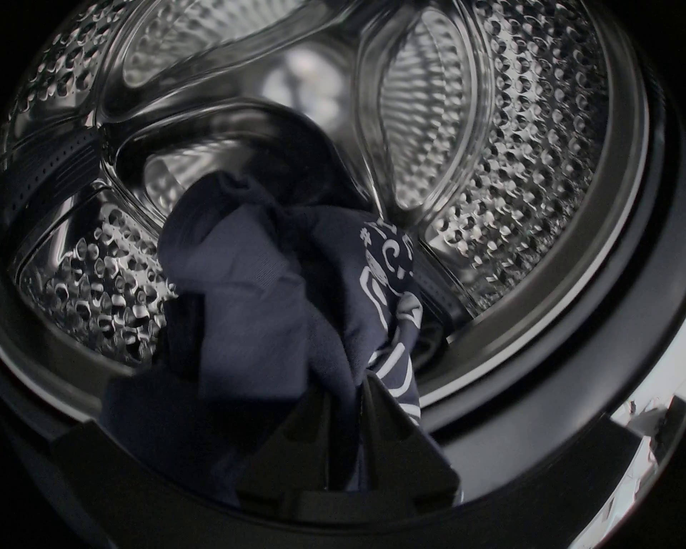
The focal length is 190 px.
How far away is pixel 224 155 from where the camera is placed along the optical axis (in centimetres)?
15.8

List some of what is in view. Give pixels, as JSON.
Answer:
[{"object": "perforated steel drum", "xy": [542, 143]}]
